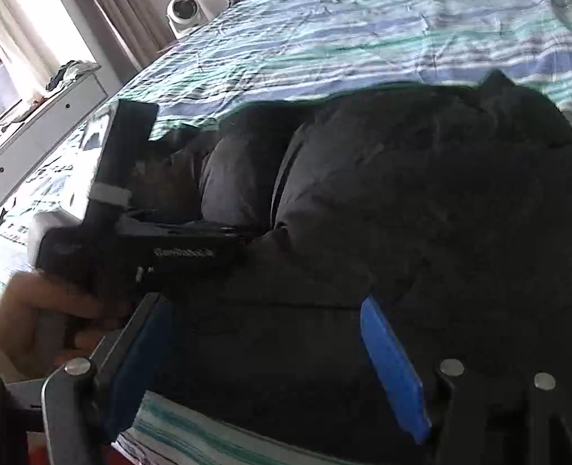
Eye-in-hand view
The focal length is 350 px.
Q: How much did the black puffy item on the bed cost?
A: I can't tell its price from the photo.
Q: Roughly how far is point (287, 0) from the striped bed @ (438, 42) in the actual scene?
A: 33.9 inches.
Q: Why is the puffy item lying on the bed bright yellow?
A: It isn't yellow; the puffy item on the bed is black.
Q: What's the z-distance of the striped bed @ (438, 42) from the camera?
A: 18.3 inches.
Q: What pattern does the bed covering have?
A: Stripes in blue, green and white.
